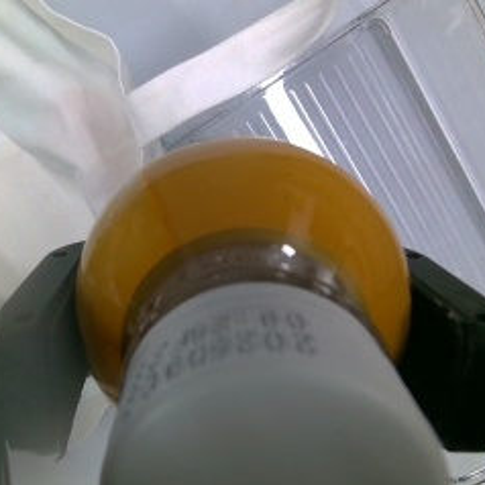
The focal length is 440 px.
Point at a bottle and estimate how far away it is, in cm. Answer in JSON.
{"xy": [243, 296], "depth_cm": 6.4}
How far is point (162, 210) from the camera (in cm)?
7.8
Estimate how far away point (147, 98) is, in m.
0.196
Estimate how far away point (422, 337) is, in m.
0.083
